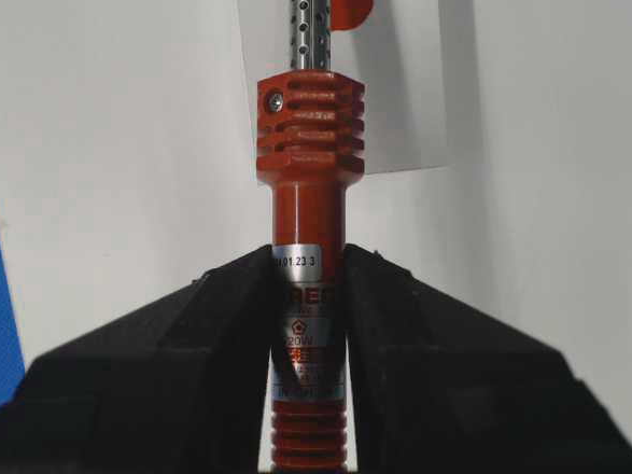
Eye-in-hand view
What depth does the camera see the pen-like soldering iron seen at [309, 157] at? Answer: 147 millimetres
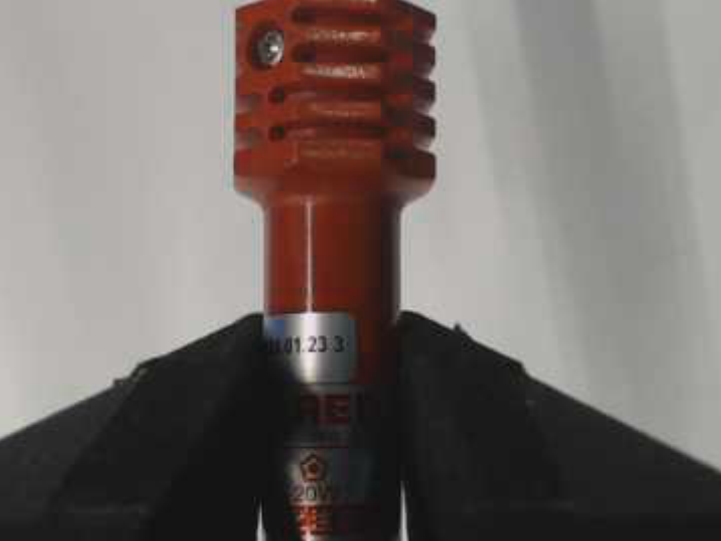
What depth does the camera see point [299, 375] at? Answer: 148 millimetres
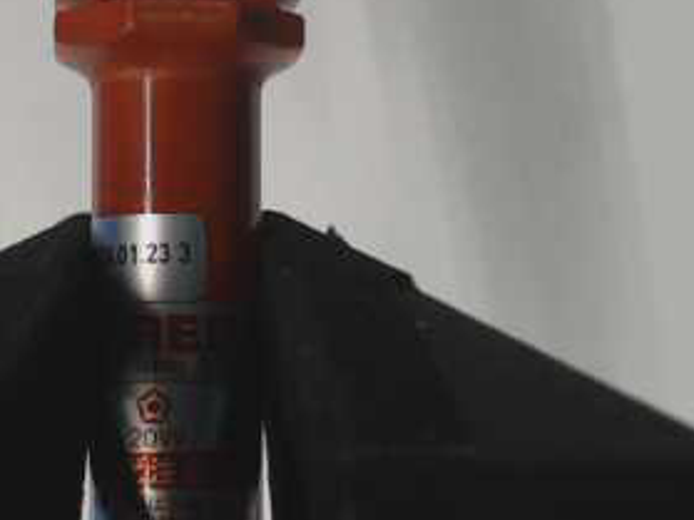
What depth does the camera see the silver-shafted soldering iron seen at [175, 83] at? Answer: 149 millimetres
